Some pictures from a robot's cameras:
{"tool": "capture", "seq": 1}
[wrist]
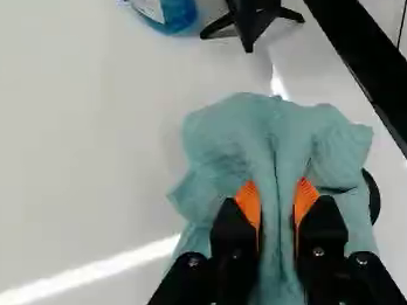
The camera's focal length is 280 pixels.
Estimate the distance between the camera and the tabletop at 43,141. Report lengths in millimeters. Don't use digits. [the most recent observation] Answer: Three hundred forty-nine millimetres.
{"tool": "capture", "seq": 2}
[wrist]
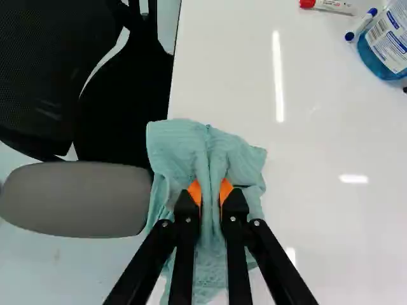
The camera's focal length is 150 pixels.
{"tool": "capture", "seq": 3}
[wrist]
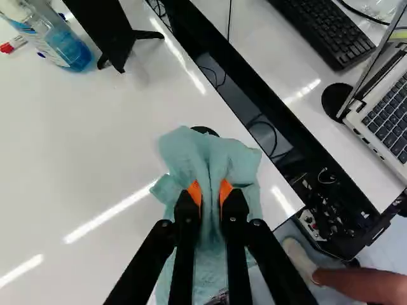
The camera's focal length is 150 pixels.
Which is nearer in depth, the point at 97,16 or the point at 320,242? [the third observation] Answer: The point at 97,16.
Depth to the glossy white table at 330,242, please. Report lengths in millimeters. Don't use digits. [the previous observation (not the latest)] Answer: One hundred ninety-seven millimetres.
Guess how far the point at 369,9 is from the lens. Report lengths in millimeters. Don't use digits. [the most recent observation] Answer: Three hundred thirty-seven millimetres.
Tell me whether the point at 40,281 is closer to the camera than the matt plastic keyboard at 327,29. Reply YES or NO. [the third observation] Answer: YES.
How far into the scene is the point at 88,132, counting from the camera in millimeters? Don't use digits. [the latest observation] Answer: Two hundred ninety millimetres.
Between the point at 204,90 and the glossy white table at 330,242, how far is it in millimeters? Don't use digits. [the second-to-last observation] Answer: Two hundred eighty-five millimetres.
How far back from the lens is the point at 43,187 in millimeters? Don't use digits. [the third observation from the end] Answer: Three hundred twenty-three millimetres.
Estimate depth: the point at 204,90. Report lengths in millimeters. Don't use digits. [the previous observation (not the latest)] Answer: Two hundred fifty-four millimetres.
